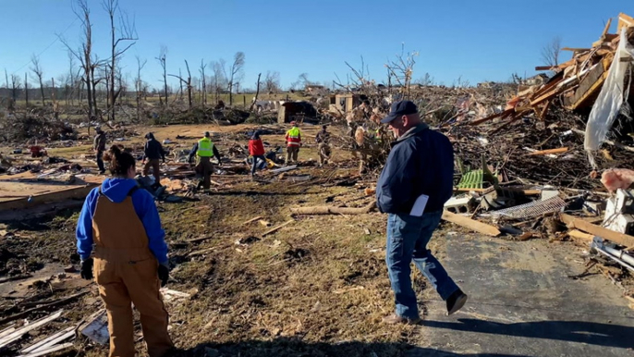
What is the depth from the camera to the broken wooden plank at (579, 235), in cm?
561.5
